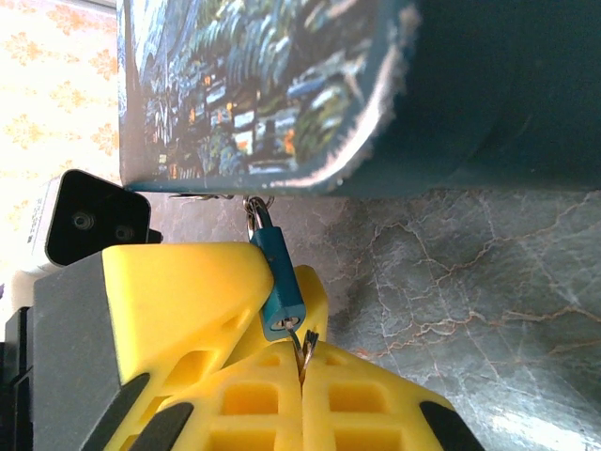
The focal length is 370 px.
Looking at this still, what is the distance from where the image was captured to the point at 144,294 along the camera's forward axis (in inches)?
3.23

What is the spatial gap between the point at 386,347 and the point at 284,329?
0.162 ft

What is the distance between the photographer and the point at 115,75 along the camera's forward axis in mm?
682

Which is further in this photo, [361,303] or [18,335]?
[361,303]

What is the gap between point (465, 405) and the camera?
0.346ft

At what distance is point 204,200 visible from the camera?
30.5 centimetres

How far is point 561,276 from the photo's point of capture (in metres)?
0.084

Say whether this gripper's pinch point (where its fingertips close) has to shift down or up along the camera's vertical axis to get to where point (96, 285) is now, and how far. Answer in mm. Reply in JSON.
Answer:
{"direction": "up", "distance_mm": 20}

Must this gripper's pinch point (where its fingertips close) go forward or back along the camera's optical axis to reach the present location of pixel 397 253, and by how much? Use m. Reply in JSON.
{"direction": "forward", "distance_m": 0.033}

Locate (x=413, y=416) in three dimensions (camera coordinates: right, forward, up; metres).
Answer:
(0.018, 0.060, -0.032)

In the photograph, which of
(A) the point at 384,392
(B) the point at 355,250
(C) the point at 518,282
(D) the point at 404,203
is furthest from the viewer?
(B) the point at 355,250

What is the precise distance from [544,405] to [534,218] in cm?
4.5

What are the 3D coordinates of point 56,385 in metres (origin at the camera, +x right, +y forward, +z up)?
(-0.056, 0.083, -0.037)

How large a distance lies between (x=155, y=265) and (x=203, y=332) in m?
0.020

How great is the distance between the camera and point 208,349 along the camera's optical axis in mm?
86

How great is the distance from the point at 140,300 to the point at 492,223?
90mm

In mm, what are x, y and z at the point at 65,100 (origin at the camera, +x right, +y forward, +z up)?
(-418, 635, 214)

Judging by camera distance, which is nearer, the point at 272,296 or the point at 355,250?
the point at 272,296

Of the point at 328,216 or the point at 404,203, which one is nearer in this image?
the point at 404,203

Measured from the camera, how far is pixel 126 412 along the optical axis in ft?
0.248

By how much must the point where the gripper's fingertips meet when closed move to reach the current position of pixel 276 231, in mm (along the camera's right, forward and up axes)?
(-8, 9, 33)

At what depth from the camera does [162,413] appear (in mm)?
62

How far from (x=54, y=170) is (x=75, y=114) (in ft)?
0.353

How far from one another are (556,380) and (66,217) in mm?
171

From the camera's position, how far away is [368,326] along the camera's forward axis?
0.458 ft

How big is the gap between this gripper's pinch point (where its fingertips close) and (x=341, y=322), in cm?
6.3

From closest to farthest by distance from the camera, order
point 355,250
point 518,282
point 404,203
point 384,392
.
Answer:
1. point 384,392
2. point 518,282
3. point 404,203
4. point 355,250
